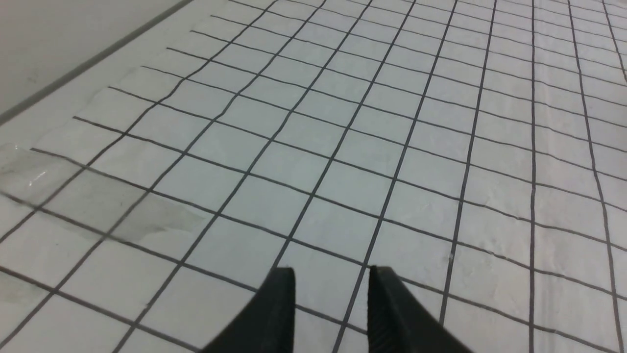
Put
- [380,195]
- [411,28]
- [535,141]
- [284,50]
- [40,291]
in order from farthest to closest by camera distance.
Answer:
[411,28] > [284,50] > [535,141] > [380,195] > [40,291]

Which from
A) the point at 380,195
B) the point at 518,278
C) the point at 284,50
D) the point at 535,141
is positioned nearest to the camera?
the point at 518,278

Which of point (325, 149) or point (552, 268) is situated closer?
point (552, 268)

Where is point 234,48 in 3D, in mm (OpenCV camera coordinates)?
(-80, -130, 431)

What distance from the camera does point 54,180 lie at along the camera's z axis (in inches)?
11.25

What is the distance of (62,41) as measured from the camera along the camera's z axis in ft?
1.39

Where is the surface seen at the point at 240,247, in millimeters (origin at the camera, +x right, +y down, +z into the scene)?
(-45, 39, 261)

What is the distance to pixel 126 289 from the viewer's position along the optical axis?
0.772 feet

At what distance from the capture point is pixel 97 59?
43.2 centimetres

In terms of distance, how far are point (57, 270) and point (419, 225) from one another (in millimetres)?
212

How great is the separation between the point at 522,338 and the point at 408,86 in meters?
0.25

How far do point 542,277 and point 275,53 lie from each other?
303 mm

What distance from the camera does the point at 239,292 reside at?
0.24 metres

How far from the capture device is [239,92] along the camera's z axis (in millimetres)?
376

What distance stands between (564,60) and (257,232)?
0.40m

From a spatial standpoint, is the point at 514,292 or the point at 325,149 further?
the point at 325,149

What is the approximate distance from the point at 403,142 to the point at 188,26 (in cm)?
26.0

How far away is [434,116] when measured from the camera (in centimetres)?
38.0

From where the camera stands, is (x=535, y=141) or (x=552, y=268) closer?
(x=552, y=268)

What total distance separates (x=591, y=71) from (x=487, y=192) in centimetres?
25.6

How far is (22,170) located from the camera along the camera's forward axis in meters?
0.29

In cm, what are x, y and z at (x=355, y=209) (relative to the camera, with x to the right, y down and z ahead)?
(2.6, 1.8, 29.2)

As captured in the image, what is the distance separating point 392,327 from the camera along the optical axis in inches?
3.44
